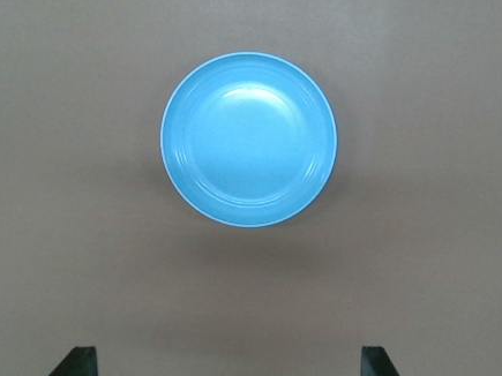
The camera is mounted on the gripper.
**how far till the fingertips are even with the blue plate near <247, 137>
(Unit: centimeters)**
Roughly 36.3 centimeters.

